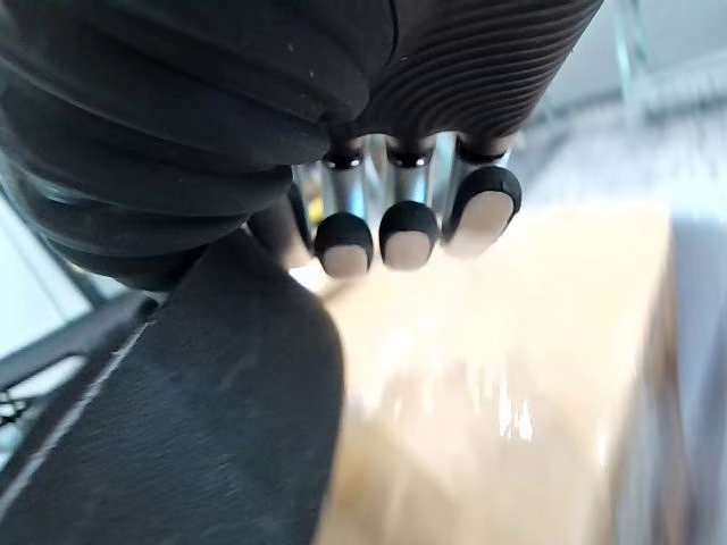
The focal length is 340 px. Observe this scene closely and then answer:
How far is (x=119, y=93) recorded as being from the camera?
41 mm

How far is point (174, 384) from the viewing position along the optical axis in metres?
0.07

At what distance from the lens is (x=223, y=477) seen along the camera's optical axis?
0.233ft

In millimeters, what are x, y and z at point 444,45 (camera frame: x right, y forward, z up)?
(16, 63, 44)

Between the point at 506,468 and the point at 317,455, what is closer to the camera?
the point at 317,455

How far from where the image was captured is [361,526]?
0.15 metres

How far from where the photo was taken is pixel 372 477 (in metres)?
0.16

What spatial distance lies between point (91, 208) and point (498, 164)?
10.3cm

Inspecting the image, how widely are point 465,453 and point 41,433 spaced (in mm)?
153

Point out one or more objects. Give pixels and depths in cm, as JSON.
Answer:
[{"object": "black housing", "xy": [170, 420], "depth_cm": 6.7}]

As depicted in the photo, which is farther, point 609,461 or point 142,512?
point 609,461

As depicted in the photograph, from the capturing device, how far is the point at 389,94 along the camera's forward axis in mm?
75

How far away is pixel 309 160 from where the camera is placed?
0.06m

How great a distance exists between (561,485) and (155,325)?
16.0 centimetres

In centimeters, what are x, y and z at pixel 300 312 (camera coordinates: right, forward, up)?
(-1.5, 9.3, -0.7)

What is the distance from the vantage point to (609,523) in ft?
0.42

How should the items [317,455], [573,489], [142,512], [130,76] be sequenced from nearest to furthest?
[130,76], [142,512], [317,455], [573,489]
